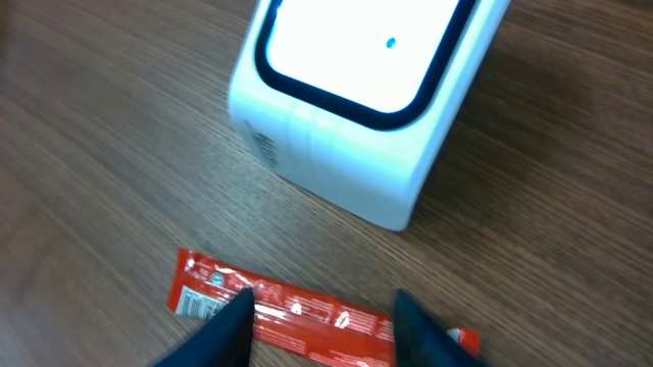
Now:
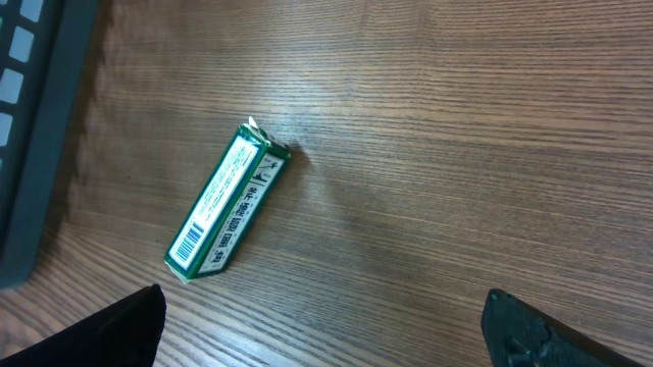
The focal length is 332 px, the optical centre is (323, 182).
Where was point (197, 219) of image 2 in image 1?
out of view
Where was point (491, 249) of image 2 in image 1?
out of view
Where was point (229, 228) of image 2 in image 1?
out of view
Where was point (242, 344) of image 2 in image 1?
out of view
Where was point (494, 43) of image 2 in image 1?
[47, 336]
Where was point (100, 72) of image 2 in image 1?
out of view
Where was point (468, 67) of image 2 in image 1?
[22, 345]
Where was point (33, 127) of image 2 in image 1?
out of view
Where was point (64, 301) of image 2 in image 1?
out of view
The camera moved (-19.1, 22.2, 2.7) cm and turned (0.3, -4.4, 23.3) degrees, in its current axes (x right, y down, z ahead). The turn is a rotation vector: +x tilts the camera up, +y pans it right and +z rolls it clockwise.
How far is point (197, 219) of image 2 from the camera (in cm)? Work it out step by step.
In image 1: out of view, so can't triangulate
Depth ≈ 19.5 cm
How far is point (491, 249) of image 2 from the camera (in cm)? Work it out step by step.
In image 1: out of view, so can't triangulate
Depth ≈ 16.3 cm
